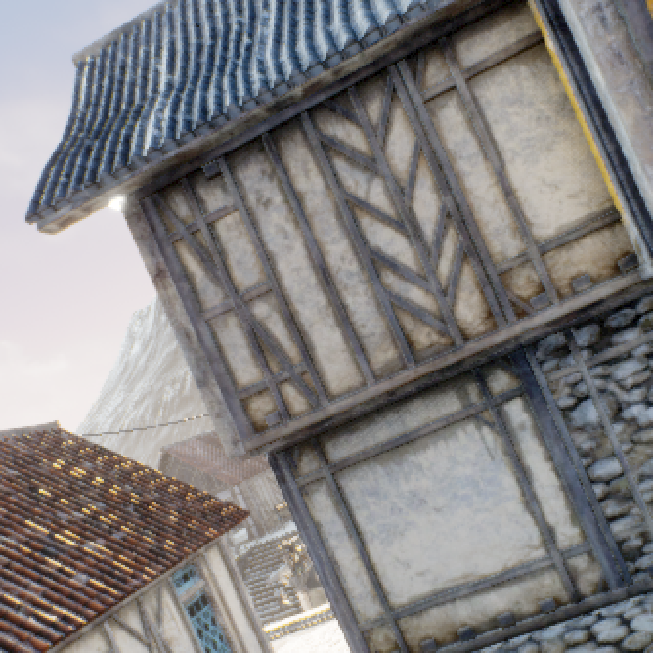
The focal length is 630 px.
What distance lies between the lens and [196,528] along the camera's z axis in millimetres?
10206

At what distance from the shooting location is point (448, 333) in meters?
6.04

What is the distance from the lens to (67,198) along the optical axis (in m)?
6.73

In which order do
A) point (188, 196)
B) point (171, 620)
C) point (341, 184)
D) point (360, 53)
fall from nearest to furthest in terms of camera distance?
1. point (360, 53)
2. point (341, 184)
3. point (188, 196)
4. point (171, 620)

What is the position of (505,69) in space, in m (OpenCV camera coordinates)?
(1.71, -2.39, 6.00)

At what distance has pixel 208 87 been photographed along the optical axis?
7.00 metres

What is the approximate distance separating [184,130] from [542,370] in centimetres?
425

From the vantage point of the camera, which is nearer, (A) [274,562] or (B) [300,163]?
(B) [300,163]

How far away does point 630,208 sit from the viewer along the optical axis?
16.8 ft

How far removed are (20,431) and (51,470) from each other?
1548mm

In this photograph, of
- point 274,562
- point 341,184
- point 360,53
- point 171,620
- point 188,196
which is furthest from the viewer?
point 274,562

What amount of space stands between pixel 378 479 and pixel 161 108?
4.58m

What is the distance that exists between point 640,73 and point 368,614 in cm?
594

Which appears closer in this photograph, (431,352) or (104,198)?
(431,352)

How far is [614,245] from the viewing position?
223 inches

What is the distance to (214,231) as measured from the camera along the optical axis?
680 centimetres

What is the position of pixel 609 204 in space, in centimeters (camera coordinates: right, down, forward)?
(264, -113, 569)

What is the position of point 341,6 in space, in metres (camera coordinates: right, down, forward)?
(0.20, -3.22, 6.79)

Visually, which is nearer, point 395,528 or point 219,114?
point 219,114

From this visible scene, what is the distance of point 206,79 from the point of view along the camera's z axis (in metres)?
7.16

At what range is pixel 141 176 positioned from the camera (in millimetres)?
6668

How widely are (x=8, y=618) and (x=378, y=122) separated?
6.46 meters

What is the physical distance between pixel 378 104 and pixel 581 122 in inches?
76.4
